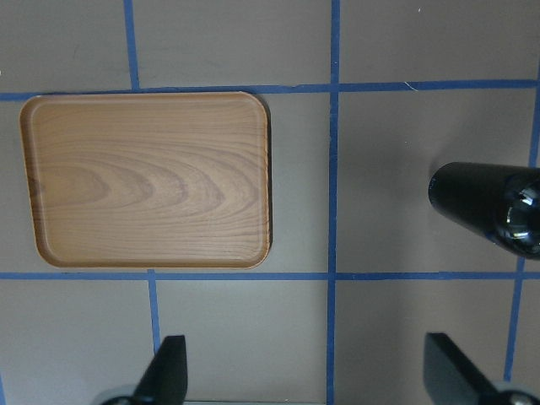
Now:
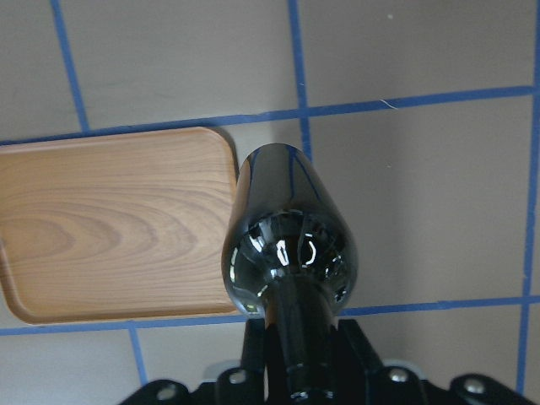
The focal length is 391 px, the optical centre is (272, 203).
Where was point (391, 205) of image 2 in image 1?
[404, 179]
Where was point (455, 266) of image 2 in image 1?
[458, 241]
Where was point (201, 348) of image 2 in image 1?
[216, 304]
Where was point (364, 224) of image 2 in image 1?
[379, 195]
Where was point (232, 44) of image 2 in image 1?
[277, 21]
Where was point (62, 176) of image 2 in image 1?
[107, 128]
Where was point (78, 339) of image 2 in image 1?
[100, 287]
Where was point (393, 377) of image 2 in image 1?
on the gripper
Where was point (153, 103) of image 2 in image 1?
[199, 67]
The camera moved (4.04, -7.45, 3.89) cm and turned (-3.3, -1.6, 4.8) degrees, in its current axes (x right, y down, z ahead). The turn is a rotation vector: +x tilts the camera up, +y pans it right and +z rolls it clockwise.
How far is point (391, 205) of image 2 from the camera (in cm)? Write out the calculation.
Same point in image 1: (404, 179)
Lens distortion: small
With the camera's turn undone = (404, 179) rotated by (3.3, 1.6, -4.8) degrees = (414, 144)
Parallax in y = 144 - 205 = -61 px
Pixels from centre = 144 - 203 = -59 px
Depth = (focal length * move down - pixels from centre * move ahead) / parallax = (391 * (-7.45) - (-59) * 3.89) / (-61) = (-2912.95 - (-229.51)) / (-61) = -2683.44 / (-61) = 44.0 cm
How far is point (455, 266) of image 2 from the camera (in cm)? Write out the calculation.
Same point in image 1: (458, 241)
Lens distortion: small
With the camera's turn undone = (458, 241) rotated by (3.3, 1.6, -4.8) degrees = (473, 202)
Parallax in y = 202 - 266 = -64 px
Pixels from centre = 202 - 203 = -1 px
Depth = (focal length * move down - pixels from centre * move ahead) / parallax = (391 * (-7.45) - (-1) * 3.89) / (-64) = (-2912.95 - (-3.89)) / (-64) = -2909.06 / (-64) = 45.5 cm
